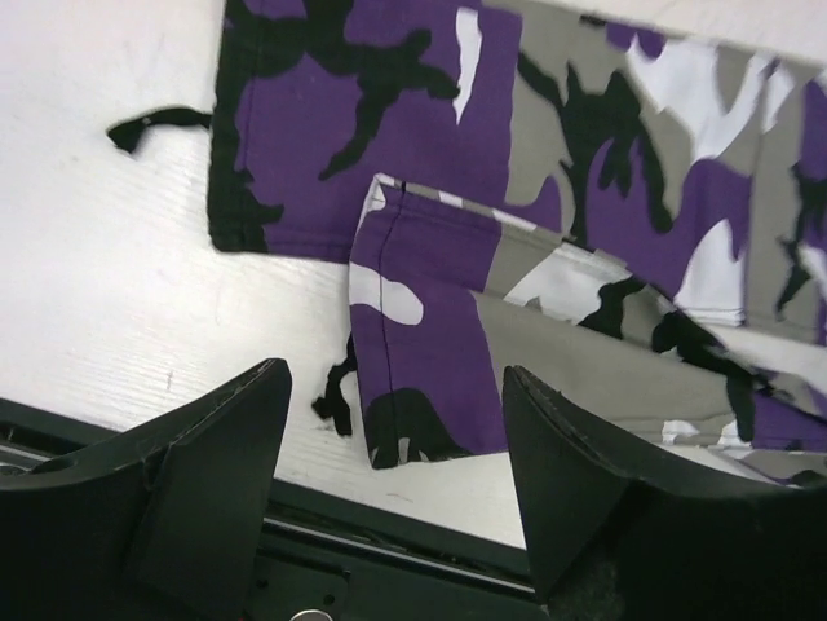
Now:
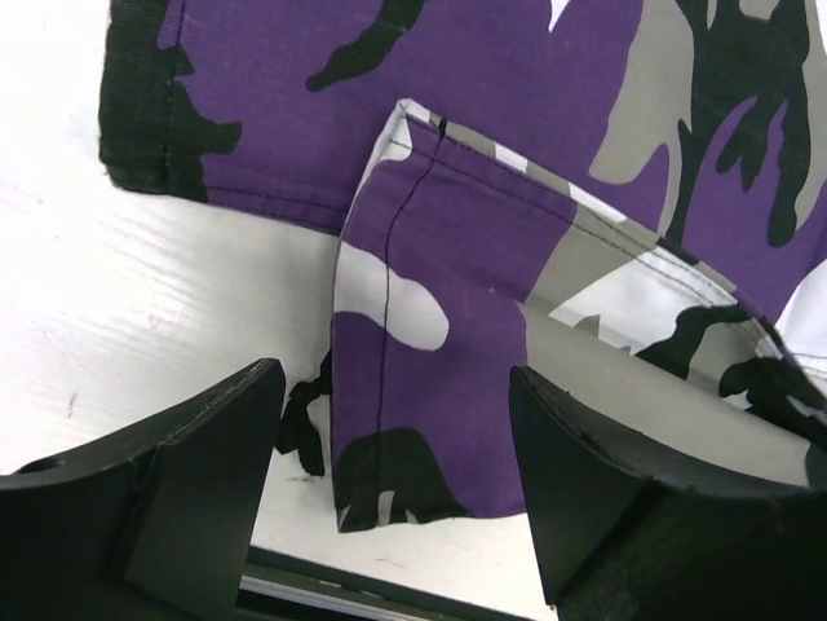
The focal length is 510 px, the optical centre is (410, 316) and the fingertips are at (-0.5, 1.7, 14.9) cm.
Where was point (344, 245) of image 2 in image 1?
[351, 265]
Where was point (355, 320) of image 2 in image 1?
[362, 308]
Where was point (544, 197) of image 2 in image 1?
[478, 220]
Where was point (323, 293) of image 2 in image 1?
[344, 300]
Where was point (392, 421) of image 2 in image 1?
[399, 383]
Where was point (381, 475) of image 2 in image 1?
[398, 424]
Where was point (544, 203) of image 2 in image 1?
[479, 224]
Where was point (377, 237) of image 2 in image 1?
[373, 258]
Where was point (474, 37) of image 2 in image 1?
[414, 134]
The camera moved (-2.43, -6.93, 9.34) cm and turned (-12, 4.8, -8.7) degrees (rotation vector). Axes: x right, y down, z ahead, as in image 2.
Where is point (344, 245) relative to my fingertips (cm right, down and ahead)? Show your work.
Match in image 1: (351, 265)
Lens distortion: small
Without the rotation = (351, 265) rotated by (12, -4.8, 8.7) degrees = (321, 140)
Shift in y = 140 − 245 = -105 px
Pixels from centre = 140 − 316 = -176 px
Depth = (focal length × move down − pixels from centre × move ahead) / shift = (510 × (-6.93) − (-176) × 9.34) / (-105) = (-3534.3 − (-1643.84)) / (-105) = -1890.46 / (-105) = 18.0 cm
Right of the camera = (x − centre x) × depth / focal length = (344 − 410) × 18.0 / 510 = -2.3 cm
Down from the camera = (y − centre y) × depth / focal length = (245 − 316) × 18.0 / 510 = -2.5 cm
From the fingertips = (right, down, depth) − fingertips = (-2.3, -2.5, 18.0) − (-0.5, 1.7, 14.9) = (-1.8, -4.2, 3.1) cm
Is that point where the fingertips would close? no
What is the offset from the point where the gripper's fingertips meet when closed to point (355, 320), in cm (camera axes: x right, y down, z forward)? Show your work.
Match in image 1: (362, 308)
Lens distortion: small
Without the rotation = (362, 308) rotated by (12, -4.8, 8.7) degrees = (327, 188)
Shift in y = 188 − 320 = -132 px
Pixels from centre = 188 − 316 = -128 px
Depth = (focal length × move down − pixels from centre × move ahead) / shift = (510 × (-6.93) − (-128) × 9.34) / (-132) = (-3534.3 − (-1195.52)) / (-132) = -2338.78 / (-132) = 17.7 cm
Right of the camera = (x − centre x) × depth / focal length = (355 − 410) × 17.7 / 510 = -1.9 cm
Down from the camera = (y − centre y) × depth / focal length = (320 − 316) × 17.7 / 510 = 0.1 cm
From the fingertips = (right, down, depth) − fingertips = (-1.9, 0.1, 17.7) − (-0.5, 1.7, 14.9) = (-1.4, -1.6, 2.8) cm
Is that point where the fingertips would close? no
